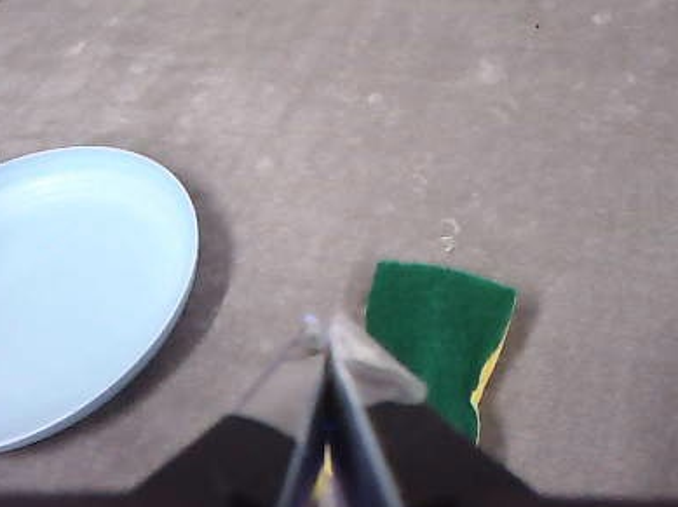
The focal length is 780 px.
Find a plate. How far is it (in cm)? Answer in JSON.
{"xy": [11, 307], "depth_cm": 44.1}
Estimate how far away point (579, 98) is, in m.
0.480
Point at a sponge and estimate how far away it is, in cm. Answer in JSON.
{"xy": [441, 319], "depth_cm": 35.3}
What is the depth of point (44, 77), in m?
0.597
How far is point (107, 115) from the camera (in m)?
0.553
